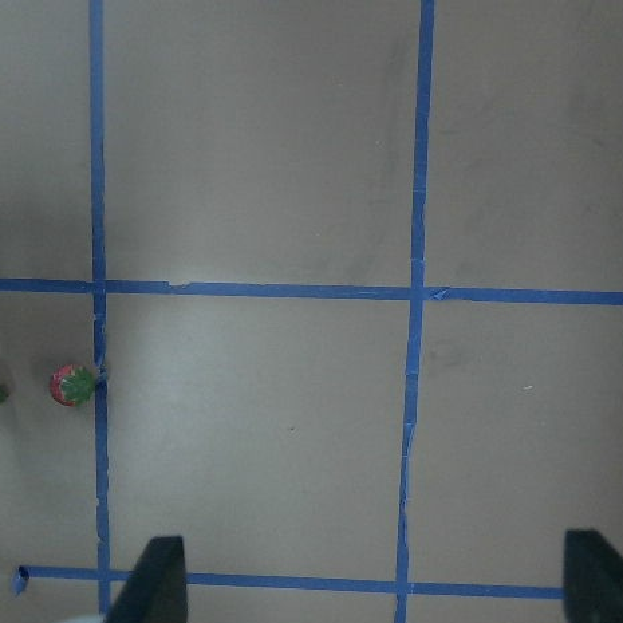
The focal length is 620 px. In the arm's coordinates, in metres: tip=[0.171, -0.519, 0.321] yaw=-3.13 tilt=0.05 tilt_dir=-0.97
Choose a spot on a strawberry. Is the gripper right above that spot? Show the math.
Strawberry: at (73, 382)
Going straight down, the gripper lands at: (355, 373)
Gap right in the image: about -0.209 m
Gap up in the image: about 0.000 m
Image right, in the arm's axes = (cos(yaw), sin(yaw)) = (cos(-3.13), sin(-3.13)) = (-1.000, -0.012)
Image up, in the arm's axes = (-sin(yaw), cos(yaw)) = (0.012, -1.000)
Move = gap right * image right + gap up * image up = -0.209 * (-1.000, -0.012) + 0.000 * (0.012, -1.000) = (0.209, 0.003) m
Goal = tip + move = (0.171, -0.519) + (0.209, 0.003) = (0.380, -0.516) m
Distance to move = sqrt(0.209^2 + 0.003^2) = 0.209 m
Lined up (within 0.02 m)? 0.209 >= 0.02, so no
